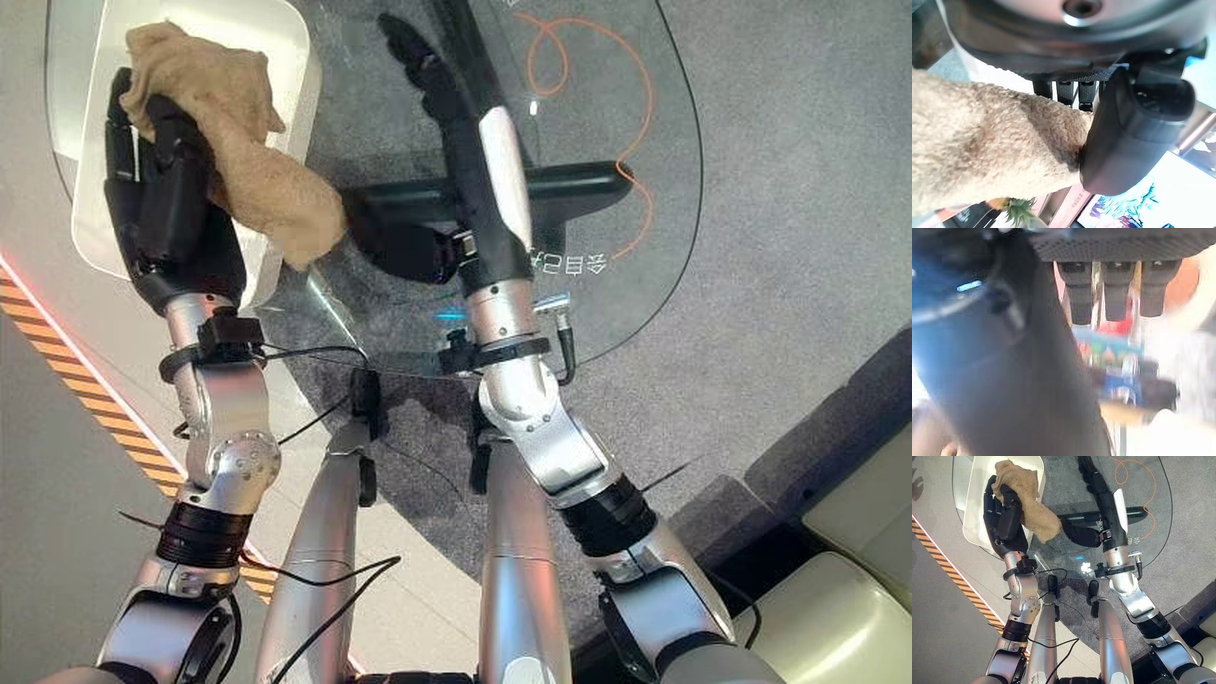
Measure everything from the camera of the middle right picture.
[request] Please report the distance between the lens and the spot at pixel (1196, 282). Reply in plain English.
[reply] The camera is 0.449 meters from the spot at pixel (1196, 282).
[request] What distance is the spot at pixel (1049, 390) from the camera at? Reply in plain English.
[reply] Approximately 0.062 meters.
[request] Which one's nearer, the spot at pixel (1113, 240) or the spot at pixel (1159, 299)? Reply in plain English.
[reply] Closer: the spot at pixel (1113, 240)
